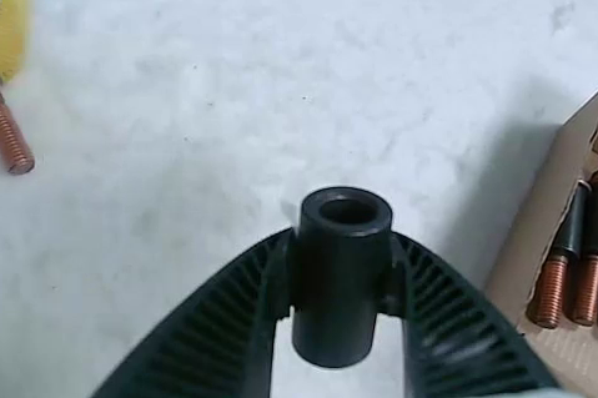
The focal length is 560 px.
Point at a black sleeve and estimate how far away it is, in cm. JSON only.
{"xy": [341, 306], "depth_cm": 12.6}
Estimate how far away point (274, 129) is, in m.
0.240
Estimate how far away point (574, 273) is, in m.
0.238
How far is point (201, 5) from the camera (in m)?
0.262
